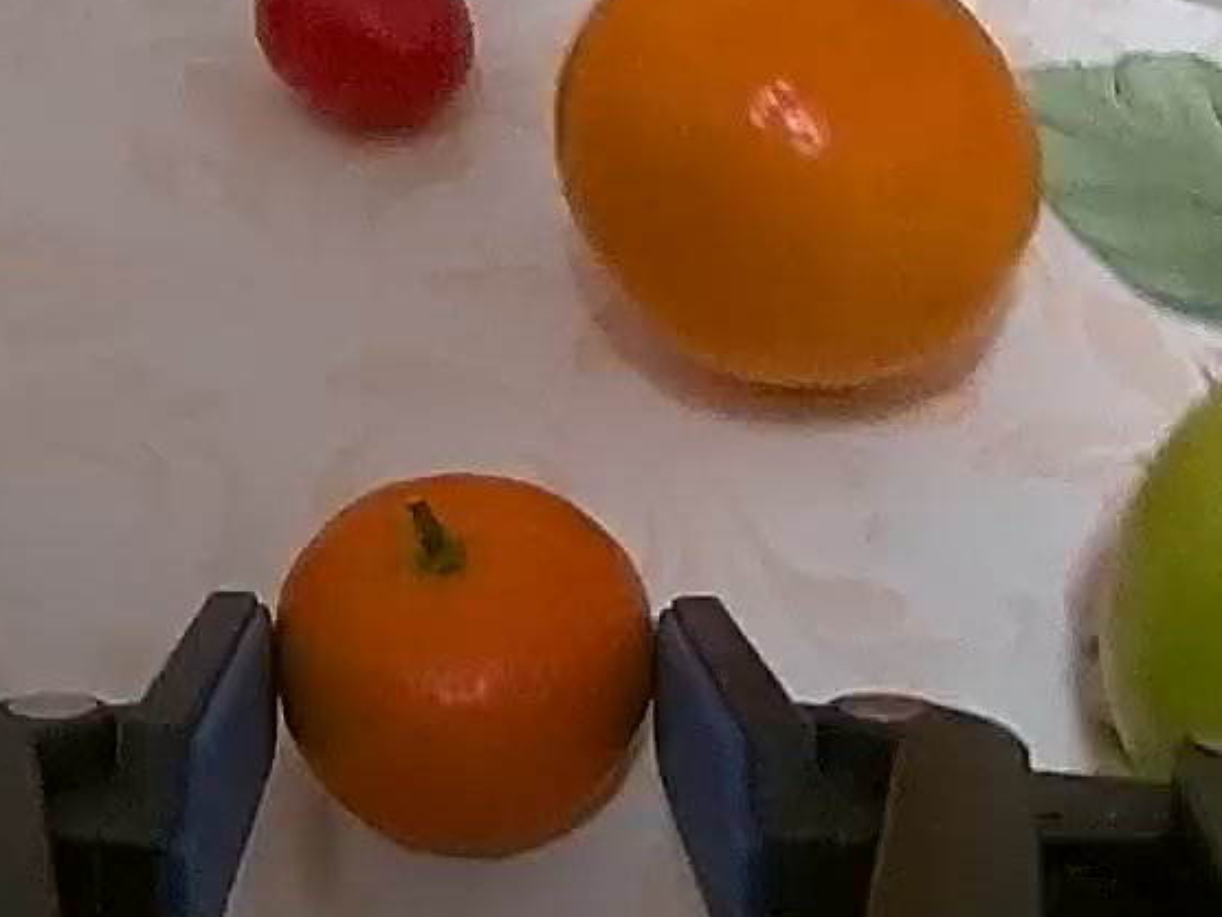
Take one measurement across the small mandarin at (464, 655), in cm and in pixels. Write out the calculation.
True size ≈ 3.3 cm
Opposite edges: (464, 473), (464, 858)
Size in the image = 858 − 473 = 385 px
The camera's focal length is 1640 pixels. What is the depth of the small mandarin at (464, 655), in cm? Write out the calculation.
Distance = focal length × true size / size in the image = 1640 × 3.3 / 385 = 14.1 cm
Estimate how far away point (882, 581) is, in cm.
18.1
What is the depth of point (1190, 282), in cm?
20.7
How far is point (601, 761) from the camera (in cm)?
13.2
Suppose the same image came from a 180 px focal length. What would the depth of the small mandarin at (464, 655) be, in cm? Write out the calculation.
Distance = focal length × true size / size in the image = 180 × 3.3 / 385 = 1.5 cm
